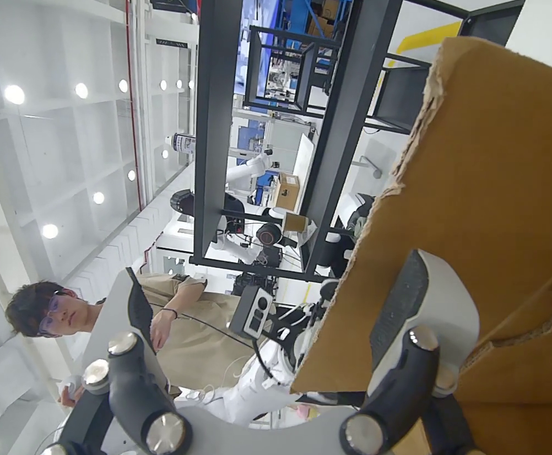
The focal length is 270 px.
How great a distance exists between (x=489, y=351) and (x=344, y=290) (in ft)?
0.392

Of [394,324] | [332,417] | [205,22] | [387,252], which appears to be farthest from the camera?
[205,22]

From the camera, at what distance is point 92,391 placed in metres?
0.074

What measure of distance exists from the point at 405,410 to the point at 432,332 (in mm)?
22

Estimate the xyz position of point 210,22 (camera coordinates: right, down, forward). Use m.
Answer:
(-0.125, -0.391, 0.512)

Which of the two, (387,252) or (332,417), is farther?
(387,252)

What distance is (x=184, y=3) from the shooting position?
10.018 feet

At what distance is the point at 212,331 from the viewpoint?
84.8 centimetres

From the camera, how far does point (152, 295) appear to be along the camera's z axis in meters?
0.878

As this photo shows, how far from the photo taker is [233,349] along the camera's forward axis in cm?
82.2

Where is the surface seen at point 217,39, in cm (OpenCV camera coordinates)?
(-12.0, -38.1, 54.9)

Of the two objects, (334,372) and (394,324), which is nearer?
(394,324)

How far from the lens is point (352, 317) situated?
160mm

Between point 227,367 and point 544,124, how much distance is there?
0.866 metres

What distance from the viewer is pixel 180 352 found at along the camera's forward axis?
2.625 feet

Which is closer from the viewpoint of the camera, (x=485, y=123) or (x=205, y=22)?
(x=485, y=123)

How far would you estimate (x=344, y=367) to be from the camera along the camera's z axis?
18.7 centimetres

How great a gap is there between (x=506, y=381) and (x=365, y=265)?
6.93 inches

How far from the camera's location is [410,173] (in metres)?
0.114

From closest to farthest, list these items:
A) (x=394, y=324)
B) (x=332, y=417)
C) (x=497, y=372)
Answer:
1. (x=332, y=417)
2. (x=394, y=324)
3. (x=497, y=372)

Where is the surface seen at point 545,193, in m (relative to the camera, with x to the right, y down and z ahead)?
(0.122, -0.016, 0.114)

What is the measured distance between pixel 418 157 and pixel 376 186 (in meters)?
2.093

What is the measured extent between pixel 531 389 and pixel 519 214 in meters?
0.189
